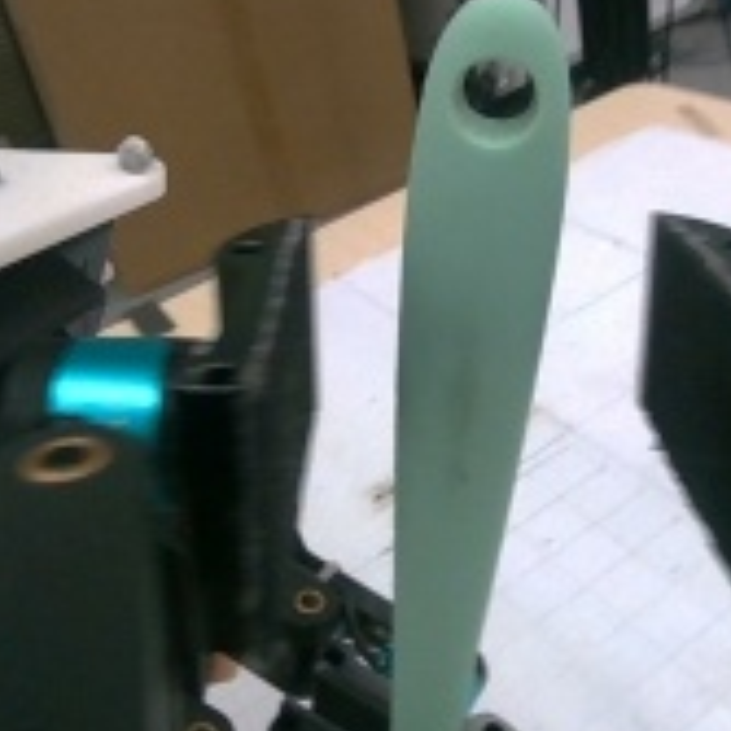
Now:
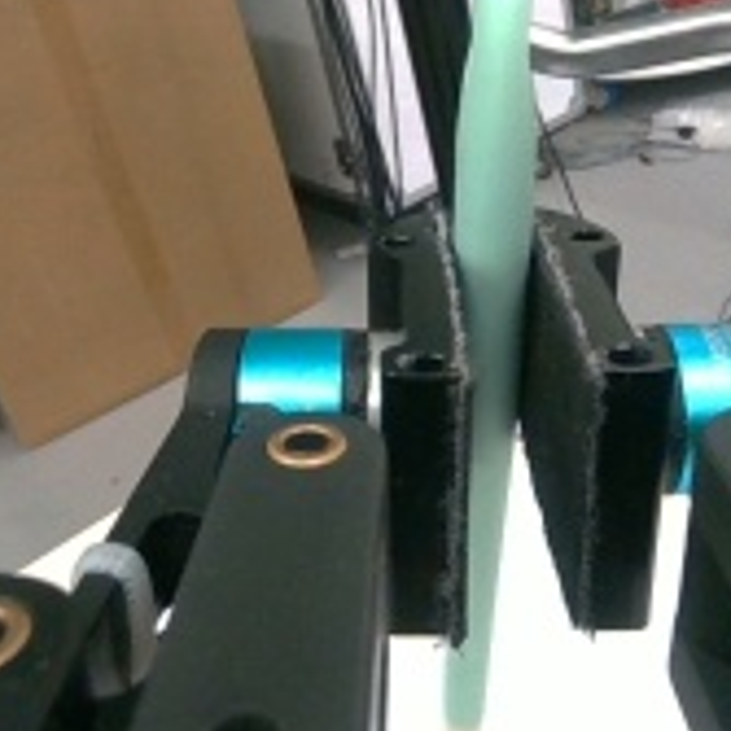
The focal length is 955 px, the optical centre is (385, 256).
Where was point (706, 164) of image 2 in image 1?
out of view
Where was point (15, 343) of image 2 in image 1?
hidden
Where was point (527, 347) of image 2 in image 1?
moved
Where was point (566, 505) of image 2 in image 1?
on the gripper
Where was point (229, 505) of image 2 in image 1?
on the gripper
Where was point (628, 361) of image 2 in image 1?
on the gripper
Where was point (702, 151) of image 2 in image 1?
out of view
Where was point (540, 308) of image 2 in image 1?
on the gripper
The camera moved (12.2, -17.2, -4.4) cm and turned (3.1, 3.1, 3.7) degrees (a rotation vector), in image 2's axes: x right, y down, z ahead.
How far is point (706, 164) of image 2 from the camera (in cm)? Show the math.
Match in image 1: out of view, so can't triangulate
Depth by eye ~ 246.7 cm
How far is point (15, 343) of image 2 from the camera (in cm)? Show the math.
Match in image 1: hidden, so can't triangulate
Depth by eye ~ 186.7 cm
